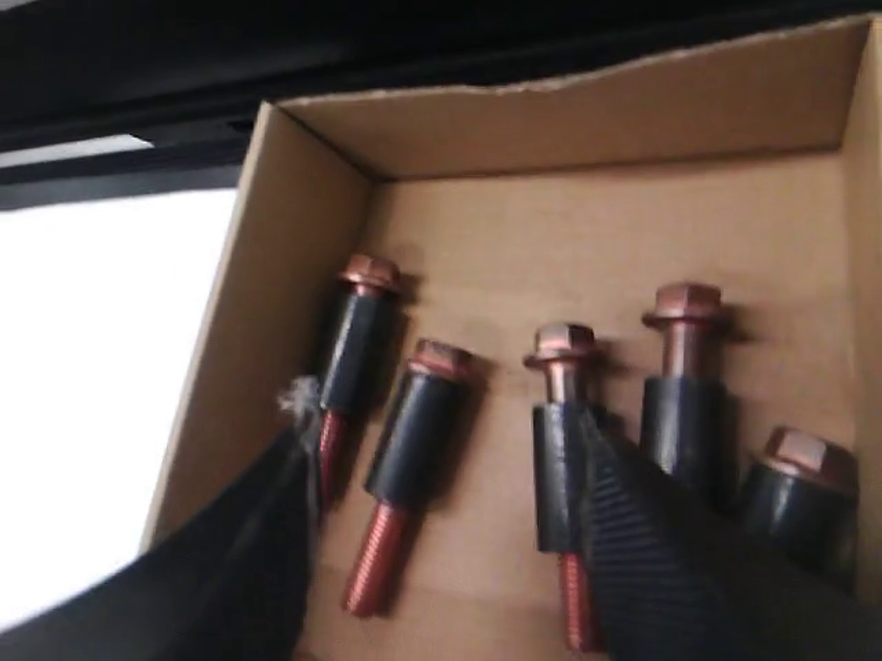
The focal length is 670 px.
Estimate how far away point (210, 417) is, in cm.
16.7
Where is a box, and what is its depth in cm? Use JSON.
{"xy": [546, 200], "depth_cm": 19.7}
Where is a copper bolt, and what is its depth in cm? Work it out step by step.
Pixel: (691, 316)
Endpoints: (685, 282), (685, 375)
Size in the image = 375 − 282 = 93 px
Real size ≈ 2.2 cm
Distance = focal length × real size / size in the image = 670 × 2.2 / 93 = 15.8 cm
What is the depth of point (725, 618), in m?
0.067
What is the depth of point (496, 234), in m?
0.199
